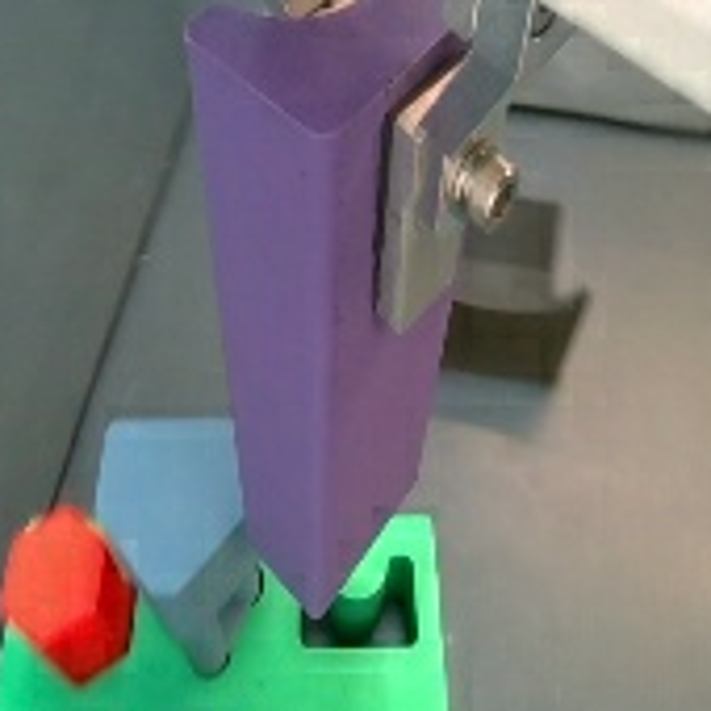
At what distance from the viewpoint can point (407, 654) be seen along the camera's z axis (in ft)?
1.107

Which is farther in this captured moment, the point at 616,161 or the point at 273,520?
the point at 616,161

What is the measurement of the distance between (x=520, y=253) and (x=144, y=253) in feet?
0.977

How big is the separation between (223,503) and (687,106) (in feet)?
1.716

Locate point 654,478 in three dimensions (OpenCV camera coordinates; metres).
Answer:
(0.200, 0.062, 0.445)

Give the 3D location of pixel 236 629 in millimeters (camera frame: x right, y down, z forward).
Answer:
(-61, 105, 330)

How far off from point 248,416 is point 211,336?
308 millimetres

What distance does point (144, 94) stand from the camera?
0.558 metres

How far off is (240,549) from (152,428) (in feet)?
0.177

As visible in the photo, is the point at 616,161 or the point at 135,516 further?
the point at 616,161

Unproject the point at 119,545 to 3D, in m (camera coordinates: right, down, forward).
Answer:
(-0.093, 0.056, 0.251)

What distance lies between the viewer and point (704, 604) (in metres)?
0.408

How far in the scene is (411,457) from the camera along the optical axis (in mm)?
236

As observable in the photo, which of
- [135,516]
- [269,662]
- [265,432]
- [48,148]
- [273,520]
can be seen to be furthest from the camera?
[48,148]

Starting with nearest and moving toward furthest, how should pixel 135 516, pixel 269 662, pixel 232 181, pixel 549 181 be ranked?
pixel 232 181 → pixel 135 516 → pixel 269 662 → pixel 549 181

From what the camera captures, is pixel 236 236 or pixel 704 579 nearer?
pixel 236 236

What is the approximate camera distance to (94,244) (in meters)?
0.483

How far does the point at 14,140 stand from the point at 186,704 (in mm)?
316

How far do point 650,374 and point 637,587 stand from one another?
0.128m

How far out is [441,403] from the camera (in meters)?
0.467

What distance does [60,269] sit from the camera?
17.96 inches

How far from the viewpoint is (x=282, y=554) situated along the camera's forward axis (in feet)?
0.740

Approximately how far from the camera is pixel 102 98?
1.700ft
